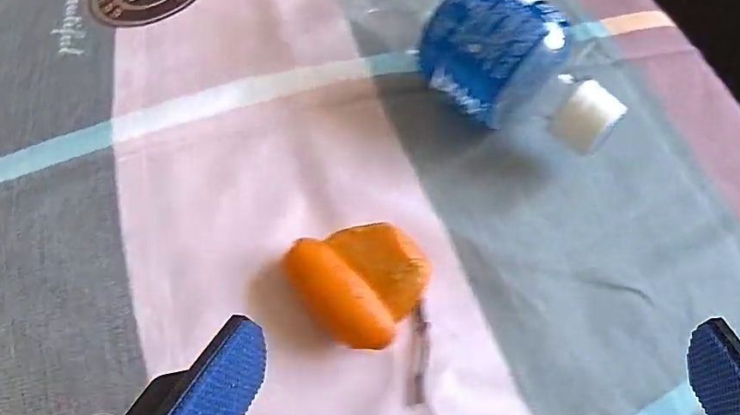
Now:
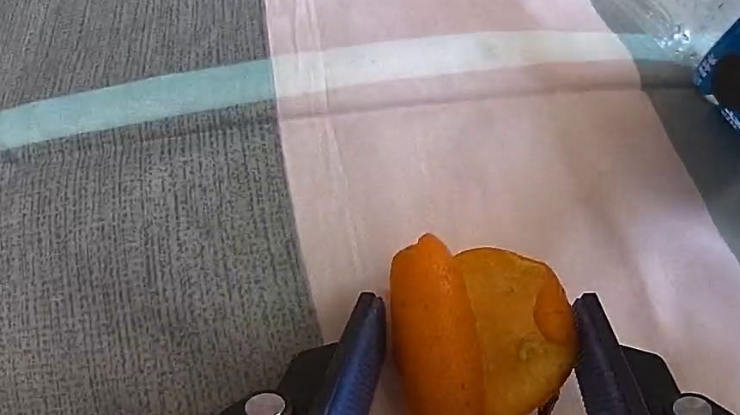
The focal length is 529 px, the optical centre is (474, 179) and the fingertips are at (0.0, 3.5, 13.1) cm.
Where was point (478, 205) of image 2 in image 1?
[231, 203]
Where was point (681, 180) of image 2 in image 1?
[399, 163]
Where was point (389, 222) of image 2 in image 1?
[175, 220]
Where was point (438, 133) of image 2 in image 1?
[210, 155]
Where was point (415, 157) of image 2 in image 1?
[194, 173]
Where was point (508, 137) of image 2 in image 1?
[257, 152]
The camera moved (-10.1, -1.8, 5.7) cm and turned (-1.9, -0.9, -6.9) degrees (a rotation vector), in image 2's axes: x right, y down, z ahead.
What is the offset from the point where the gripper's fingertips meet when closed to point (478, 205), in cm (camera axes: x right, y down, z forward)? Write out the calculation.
Same point in image 1: (231, 203)
Lens distortion: too large to triangulate
Depth ≈ 15.0 cm
Right of the camera = (x - centre x) * depth / focal length = (478 - 474) * 15.0 / 529 = 0.1 cm
Down from the camera = (y - centre y) * depth / focal length = (205 - 179) * 15.0 / 529 = 0.7 cm
Offset = (right, down, depth) - fingertips = (0.1, 0.7, 15.0) - (0.0, 3.5, 13.1) = (0.1, -2.8, 1.9) cm
Between the fingers? no
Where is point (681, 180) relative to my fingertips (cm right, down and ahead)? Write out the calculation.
Same point in image 1: (399, 163)
Lens distortion: small
Without the rotation = (399, 163) rotated by (1.9, 0.9, 6.9) degrees = (411, 137)
Parallax in x = 411 - 681 = -270 px
Pixels from centre = 411 - 474 = -63 px
Depth = (focal length * move right - pixels from centre * move ahead) / parallax = (529 * (-10.1) - (-63) * 5.7) / (-270) = (-5342.9 - (-359.1)) / (-270) = -4983.8 / (-270) = 18.5 cm
Right of the camera ≈ 7.6 cm
Down from the camera ≈ 0.1 cm
Offset = (right, down, depth) - fingertips = (7.6, 0.1, 18.5) - (0.0, 3.5, 13.1) = (7.6, -3.4, 5.4) cm
Between the fingers? no
